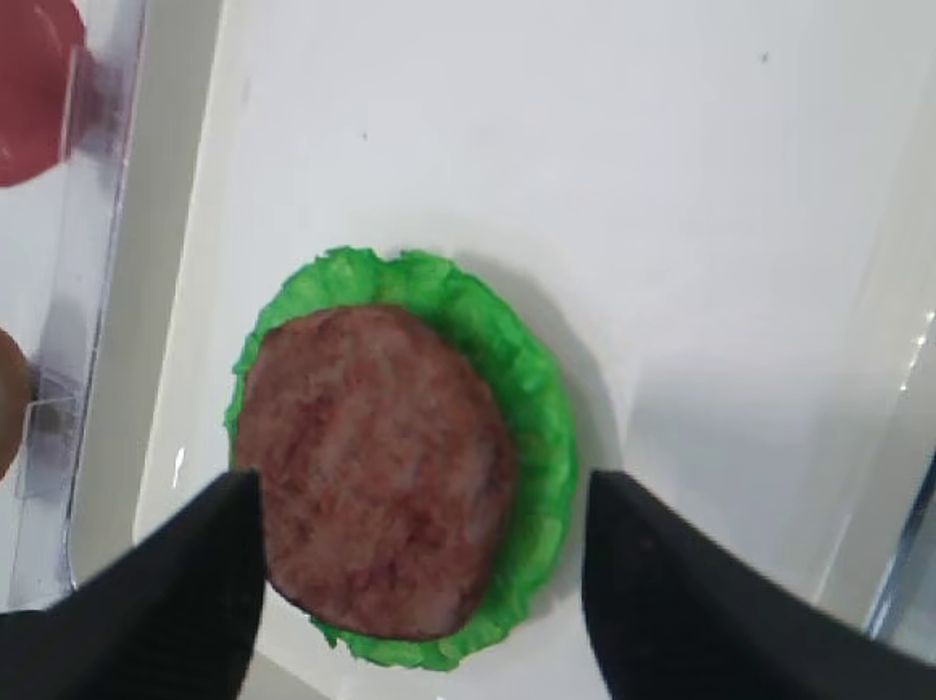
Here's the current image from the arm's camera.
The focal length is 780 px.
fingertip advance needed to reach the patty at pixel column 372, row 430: 0.070m
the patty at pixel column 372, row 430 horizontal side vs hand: left
